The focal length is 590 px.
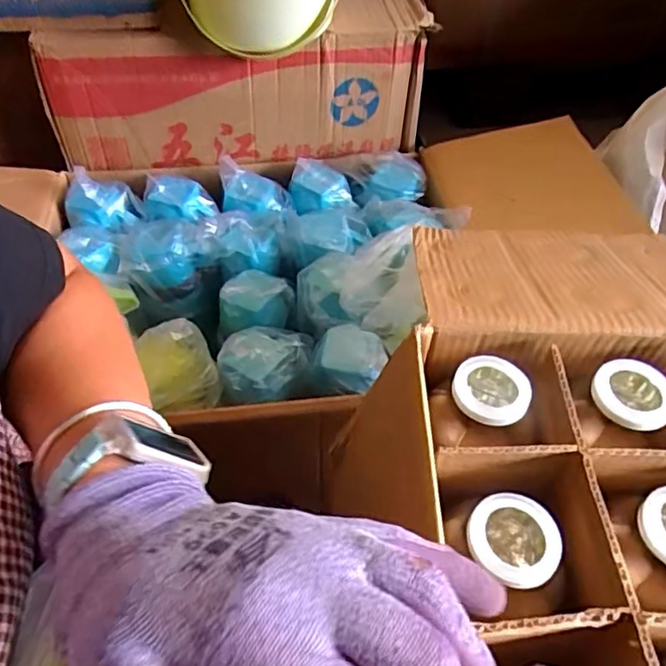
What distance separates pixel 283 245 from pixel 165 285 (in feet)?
0.566

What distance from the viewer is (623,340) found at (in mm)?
474

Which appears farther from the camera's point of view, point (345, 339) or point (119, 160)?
point (119, 160)

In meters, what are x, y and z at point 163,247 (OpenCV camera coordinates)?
(-0.230, -0.117, 0.780)

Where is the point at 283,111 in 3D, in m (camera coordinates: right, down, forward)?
(-0.073, -0.326, 0.843)

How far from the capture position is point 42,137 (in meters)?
0.945

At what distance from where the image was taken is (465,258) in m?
0.573

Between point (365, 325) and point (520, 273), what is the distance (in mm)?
229

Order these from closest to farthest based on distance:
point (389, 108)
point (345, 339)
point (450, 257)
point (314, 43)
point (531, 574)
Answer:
point (531, 574)
point (450, 257)
point (345, 339)
point (314, 43)
point (389, 108)

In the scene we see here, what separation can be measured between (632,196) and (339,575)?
2.738ft

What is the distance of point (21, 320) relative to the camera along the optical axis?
1.005 feet

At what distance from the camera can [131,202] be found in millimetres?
838

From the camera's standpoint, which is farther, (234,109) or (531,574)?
(234,109)

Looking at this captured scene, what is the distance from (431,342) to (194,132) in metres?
0.558

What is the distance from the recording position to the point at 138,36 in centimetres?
75.4

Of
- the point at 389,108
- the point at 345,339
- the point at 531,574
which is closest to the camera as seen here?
the point at 531,574

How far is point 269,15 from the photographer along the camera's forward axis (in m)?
0.692

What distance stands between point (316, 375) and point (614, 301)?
313mm

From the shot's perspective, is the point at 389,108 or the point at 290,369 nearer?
the point at 290,369

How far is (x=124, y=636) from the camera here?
0.175 meters

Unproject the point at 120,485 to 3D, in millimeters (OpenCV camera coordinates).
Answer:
(-83, 59, 228)

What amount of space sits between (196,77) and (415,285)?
423mm

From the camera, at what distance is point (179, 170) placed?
88.6 cm
